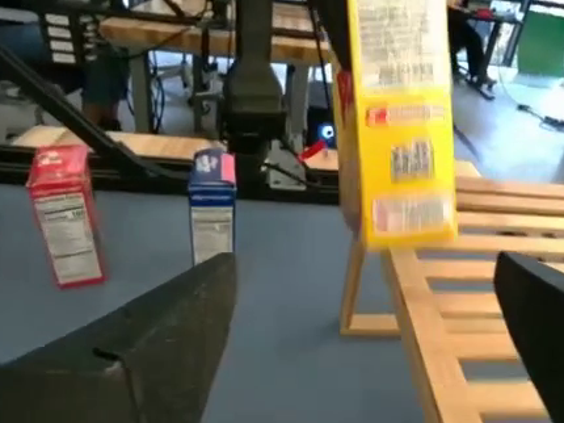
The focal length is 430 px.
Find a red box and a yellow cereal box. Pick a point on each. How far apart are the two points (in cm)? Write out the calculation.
Red box: at (59, 172), depth ≈ 36.3 cm
Yellow cereal box: at (395, 87), depth ≈ 17.0 cm
Offset in the image plane ≈ 26.3 cm
Depth offset = 36.3 - 17.0 = 19.3 cm
Total distance = √(offset in the image plane² + depth offset²) = √(26.3² + 19.3²) = 32.6 cm
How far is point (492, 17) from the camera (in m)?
3.946
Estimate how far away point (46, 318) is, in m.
0.379
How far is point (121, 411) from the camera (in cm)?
5.6
